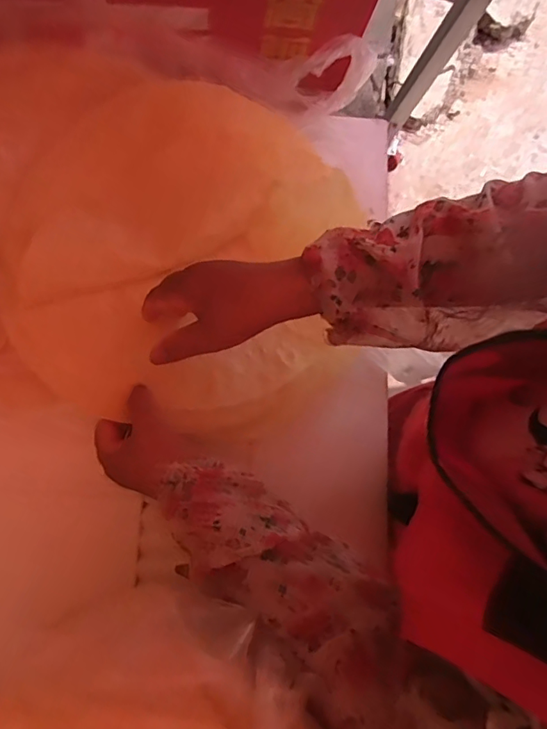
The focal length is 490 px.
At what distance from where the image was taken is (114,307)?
17.61 inches

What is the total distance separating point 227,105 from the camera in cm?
47.7

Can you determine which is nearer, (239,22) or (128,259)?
(128,259)

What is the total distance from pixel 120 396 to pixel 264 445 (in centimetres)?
16.5

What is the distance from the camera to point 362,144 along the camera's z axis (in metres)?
0.575

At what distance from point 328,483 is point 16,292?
36.7cm

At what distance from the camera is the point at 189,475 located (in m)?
0.359

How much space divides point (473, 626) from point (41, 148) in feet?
1.742

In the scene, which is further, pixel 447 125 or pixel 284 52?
pixel 447 125

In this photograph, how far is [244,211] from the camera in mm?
471

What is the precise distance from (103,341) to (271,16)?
390 millimetres

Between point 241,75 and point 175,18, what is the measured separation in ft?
0.330

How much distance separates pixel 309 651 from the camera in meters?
0.322

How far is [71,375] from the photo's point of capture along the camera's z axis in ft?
1.385

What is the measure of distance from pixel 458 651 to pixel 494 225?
0.769ft

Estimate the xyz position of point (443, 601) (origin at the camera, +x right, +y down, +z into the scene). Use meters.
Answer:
(0.078, 0.112, 0.253)

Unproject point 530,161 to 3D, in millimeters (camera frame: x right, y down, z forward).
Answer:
(733, -598, 1502)

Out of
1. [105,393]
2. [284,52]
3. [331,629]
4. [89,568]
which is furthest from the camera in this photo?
[284,52]

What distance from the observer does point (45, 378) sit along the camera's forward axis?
419mm

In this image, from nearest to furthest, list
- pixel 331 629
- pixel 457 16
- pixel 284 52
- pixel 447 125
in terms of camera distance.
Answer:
pixel 331 629 < pixel 284 52 < pixel 457 16 < pixel 447 125

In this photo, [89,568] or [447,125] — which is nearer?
[89,568]

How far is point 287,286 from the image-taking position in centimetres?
35.5

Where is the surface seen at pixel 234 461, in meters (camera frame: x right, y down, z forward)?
(-0.044, 0.097, 0.505)
